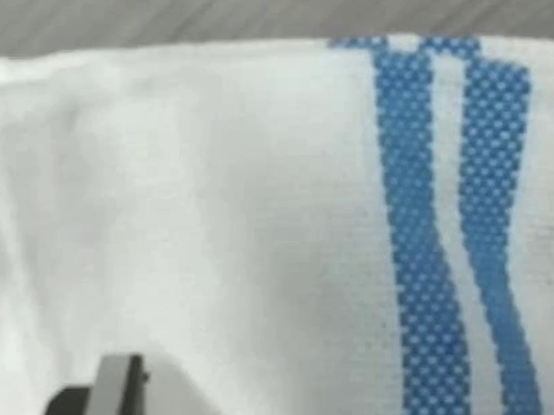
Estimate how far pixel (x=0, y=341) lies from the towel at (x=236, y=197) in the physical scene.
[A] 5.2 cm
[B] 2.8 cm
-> [A] 5.2 cm
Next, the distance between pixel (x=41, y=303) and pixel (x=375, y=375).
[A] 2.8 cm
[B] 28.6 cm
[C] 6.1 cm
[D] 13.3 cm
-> [C] 6.1 cm
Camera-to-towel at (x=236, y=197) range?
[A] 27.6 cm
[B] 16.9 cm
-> [B] 16.9 cm
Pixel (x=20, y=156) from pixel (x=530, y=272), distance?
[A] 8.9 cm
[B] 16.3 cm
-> [A] 8.9 cm
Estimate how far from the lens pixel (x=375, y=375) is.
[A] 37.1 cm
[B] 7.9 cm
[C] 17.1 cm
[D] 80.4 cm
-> [C] 17.1 cm
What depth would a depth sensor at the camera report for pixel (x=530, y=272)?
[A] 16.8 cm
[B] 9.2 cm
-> [A] 16.8 cm
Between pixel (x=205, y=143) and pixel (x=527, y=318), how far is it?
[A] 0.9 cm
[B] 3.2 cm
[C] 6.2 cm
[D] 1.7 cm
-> [C] 6.2 cm
